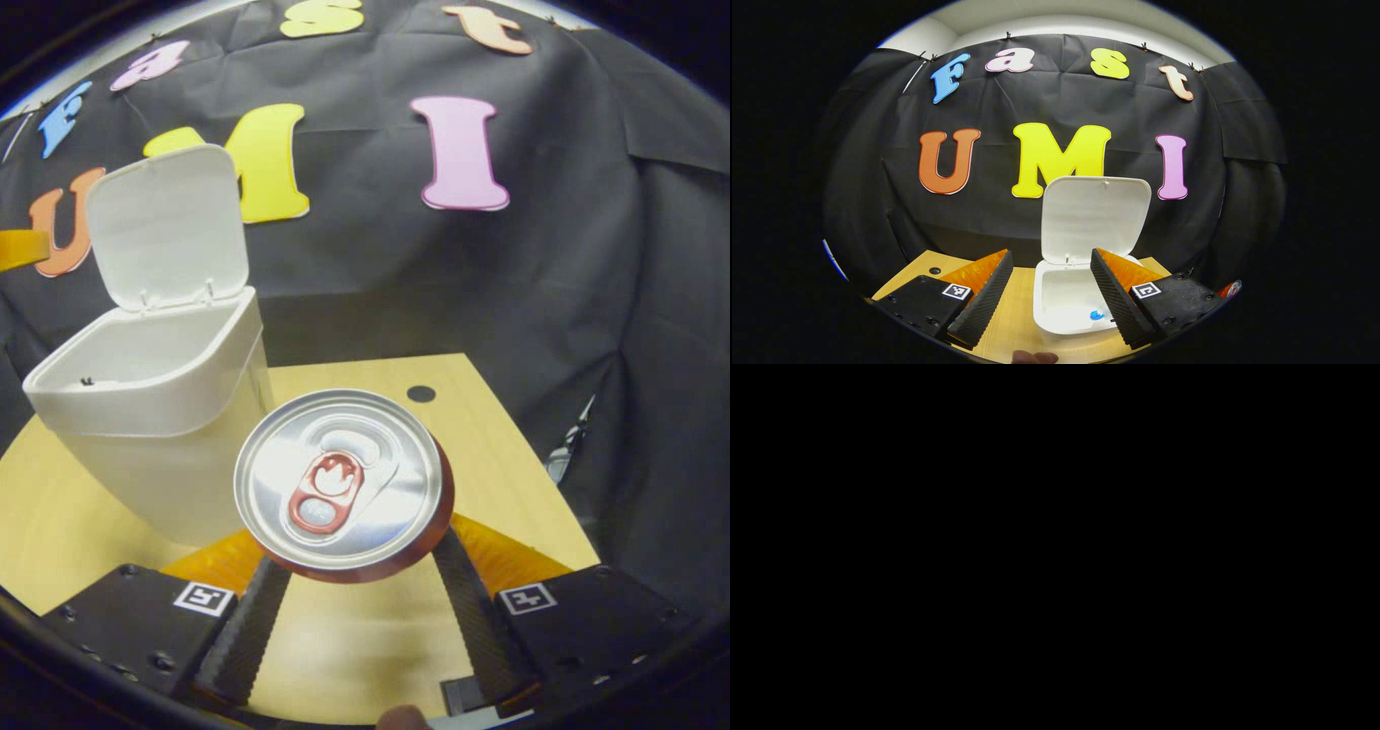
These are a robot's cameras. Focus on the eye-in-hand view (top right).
Tell which is farther away: the point at (x=951, y=116) or the point at (x=1145, y=208).
Answer: the point at (x=951, y=116)
depth check: the point at (x=1143, y=277) vs the point at (x=1183, y=165), which is farther
Answer: the point at (x=1183, y=165)
What's the depth to the point at (x=1002, y=177) in cm? No need to be exact.
Answer: roughly 56 cm
Has the point at (x=1042, y=276) got more than 15 cm of space between it and the camera? Yes or no?
Answer: yes
Work out how far the point at (x=1128, y=87) is from the camera's viewpoint. Give it in cm. No need to be exact.
Answer: roughly 58 cm
Can you measure the point at (x=1002, y=177) to the point at (x=1183, y=165) in cm? No need to be exact.
Answer: roughly 77 cm
